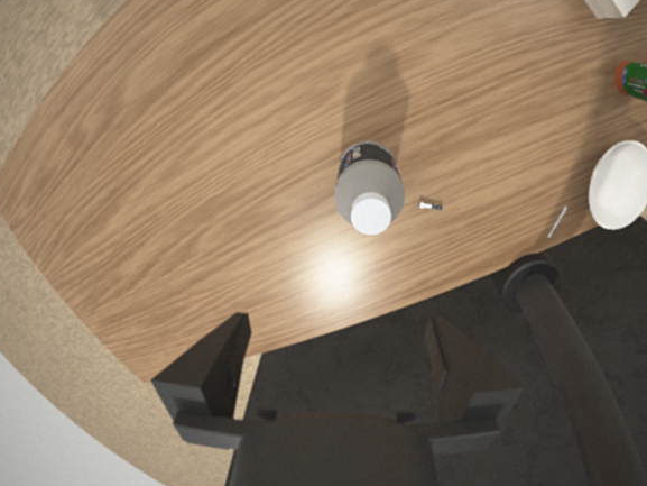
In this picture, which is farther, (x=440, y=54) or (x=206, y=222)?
(x=206, y=222)

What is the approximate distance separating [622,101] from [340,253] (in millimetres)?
411

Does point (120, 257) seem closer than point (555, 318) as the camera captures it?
No

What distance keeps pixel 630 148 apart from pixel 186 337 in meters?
0.709

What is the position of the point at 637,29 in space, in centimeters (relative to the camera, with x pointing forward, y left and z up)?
(22.2, -36.9, 25.5)

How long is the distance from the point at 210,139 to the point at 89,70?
0.197m

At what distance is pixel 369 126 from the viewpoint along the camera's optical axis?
336 mm

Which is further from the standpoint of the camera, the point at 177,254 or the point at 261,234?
the point at 177,254

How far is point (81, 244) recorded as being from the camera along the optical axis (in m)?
0.455

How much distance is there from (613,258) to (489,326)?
1.242ft

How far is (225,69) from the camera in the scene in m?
0.317

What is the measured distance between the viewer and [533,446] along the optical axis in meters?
0.444

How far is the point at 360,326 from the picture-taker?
97.2 cm

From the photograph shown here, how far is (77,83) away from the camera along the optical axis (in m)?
0.327

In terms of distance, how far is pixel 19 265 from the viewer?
62.76 inches

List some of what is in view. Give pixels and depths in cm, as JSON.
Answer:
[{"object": "bottle", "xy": [369, 188], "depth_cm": 26.1}, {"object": "bowl", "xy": [621, 184], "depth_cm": 32.0}, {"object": "bolt", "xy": [430, 205], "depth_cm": 36.6}]

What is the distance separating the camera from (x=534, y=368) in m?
0.567

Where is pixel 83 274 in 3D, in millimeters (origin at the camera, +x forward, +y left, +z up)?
(489, 416, -53)
